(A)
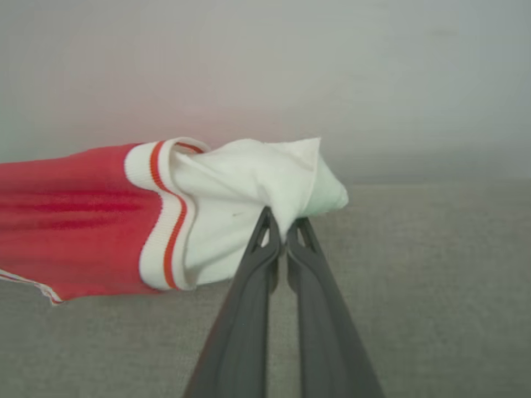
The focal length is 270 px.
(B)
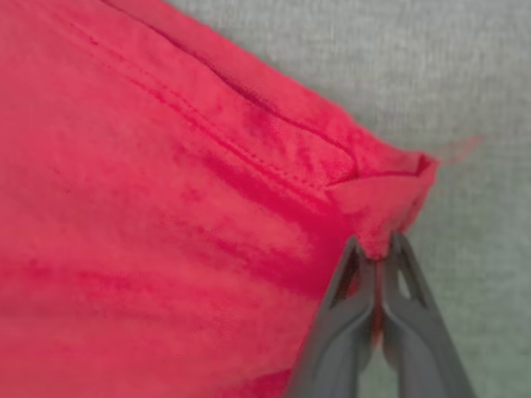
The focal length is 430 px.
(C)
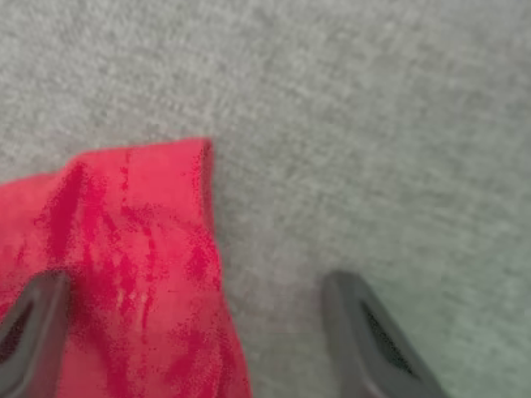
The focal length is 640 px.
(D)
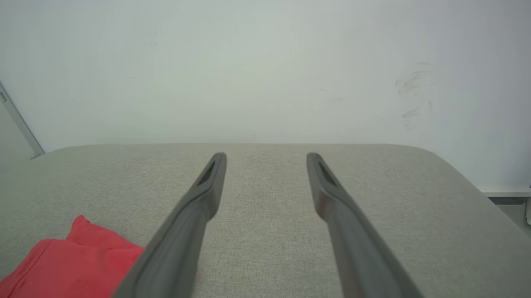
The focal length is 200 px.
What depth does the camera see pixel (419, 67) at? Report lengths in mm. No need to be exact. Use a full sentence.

The distance from the camera to pixel (419, 67) comes out to 532 millimetres.

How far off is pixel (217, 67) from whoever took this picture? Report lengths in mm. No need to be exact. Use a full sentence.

From the lens, pixel (217, 67) is about 601 millimetres away.

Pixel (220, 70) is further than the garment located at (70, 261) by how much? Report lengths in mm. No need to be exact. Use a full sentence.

Pixel (220, 70) sits deeper in the scene than the garment located at (70, 261), by 374 millimetres.

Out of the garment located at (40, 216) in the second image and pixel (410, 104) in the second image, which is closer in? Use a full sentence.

In the comparison between the garment located at (40, 216) in the second image and pixel (410, 104) in the second image, the closer to the camera is pixel (410, 104) in the second image.

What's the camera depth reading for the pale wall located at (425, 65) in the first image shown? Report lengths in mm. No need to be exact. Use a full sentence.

From the lens, the pale wall located at (425, 65) in the first image shown is about 260 millimetres away.

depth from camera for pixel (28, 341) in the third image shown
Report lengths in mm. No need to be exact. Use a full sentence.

Pixel (28, 341) in the third image shown has a depth from the camera of 83 millimetres.

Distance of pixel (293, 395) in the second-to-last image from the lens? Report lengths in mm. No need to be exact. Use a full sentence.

Along the camera's viewing axis, pixel (293, 395) in the second-to-last image is 96 millimetres out.

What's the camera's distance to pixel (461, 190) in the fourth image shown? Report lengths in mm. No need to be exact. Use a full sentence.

Along the camera's viewing axis, pixel (461, 190) in the fourth image shown is 338 millimetres out.

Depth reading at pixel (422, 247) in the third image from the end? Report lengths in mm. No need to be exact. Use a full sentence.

The camera sees pixel (422, 247) in the third image from the end at a depth of 113 millimetres.

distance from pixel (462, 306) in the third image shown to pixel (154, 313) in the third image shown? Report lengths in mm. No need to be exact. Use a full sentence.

The distance separating pixel (462, 306) in the third image shown and pixel (154, 313) in the third image shown is roughly 46 millimetres.

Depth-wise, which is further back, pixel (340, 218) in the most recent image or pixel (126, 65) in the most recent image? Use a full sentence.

Comparing how far pixel (340, 218) in the most recent image and pixel (126, 65) in the most recent image are from the camera, the farther is pixel (126, 65) in the most recent image.

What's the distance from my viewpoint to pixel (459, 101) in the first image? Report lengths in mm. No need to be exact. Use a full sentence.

The distance between the lens and pixel (459, 101) in the first image is 284 millimetres.

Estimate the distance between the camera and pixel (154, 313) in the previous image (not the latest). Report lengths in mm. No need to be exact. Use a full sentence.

The range from the camera to pixel (154, 313) in the previous image (not the latest) is 96 millimetres.

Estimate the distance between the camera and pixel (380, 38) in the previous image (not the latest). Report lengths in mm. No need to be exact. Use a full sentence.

The camera is separated from pixel (380, 38) in the previous image (not the latest) by 102 millimetres.

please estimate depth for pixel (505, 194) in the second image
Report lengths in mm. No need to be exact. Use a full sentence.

Pixel (505, 194) in the second image lies at roughly 108 millimetres from the camera.

